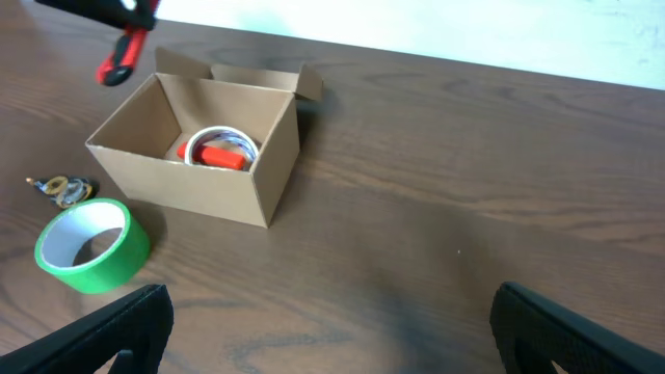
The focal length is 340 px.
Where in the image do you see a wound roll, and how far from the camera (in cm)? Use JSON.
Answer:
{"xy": [217, 134], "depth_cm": 43.3}

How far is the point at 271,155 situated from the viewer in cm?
36.7

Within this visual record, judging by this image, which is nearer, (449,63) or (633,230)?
(633,230)

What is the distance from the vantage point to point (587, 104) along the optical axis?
54.0 centimetres

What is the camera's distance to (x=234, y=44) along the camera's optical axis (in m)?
0.673

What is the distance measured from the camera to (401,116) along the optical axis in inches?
20.68

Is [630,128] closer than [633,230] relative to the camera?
No

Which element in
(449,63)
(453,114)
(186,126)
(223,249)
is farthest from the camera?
(449,63)

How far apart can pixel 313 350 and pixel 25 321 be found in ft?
0.952

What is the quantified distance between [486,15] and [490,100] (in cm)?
14.9

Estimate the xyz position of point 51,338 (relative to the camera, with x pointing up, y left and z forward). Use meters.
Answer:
(-0.030, 0.055, 0.066)

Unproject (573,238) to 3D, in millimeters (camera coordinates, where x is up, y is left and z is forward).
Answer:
(-61, -282, 387)

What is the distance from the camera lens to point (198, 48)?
66.5 centimetres

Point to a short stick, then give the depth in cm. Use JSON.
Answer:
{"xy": [224, 157], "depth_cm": 42.0}

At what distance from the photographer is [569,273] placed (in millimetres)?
360

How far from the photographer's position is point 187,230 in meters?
0.399

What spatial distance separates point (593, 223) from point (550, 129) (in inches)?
6.64

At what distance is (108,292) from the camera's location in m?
0.352

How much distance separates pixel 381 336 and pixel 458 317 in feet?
0.262
